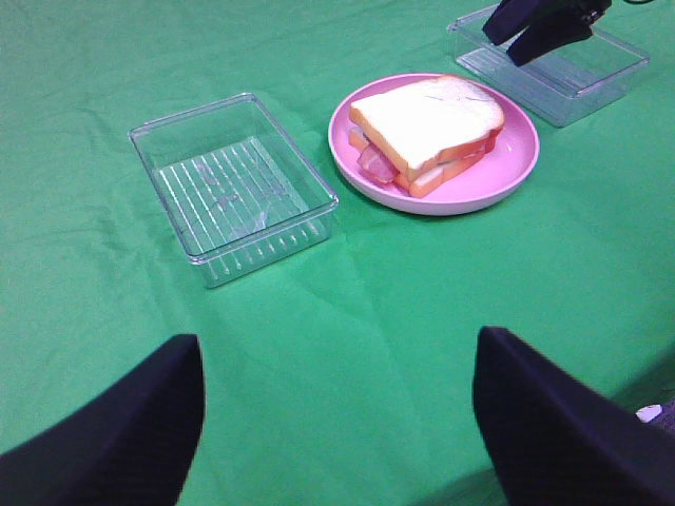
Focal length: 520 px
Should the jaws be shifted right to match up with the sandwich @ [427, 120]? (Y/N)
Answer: Y
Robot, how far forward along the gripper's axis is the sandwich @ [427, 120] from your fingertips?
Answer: 0.421 m
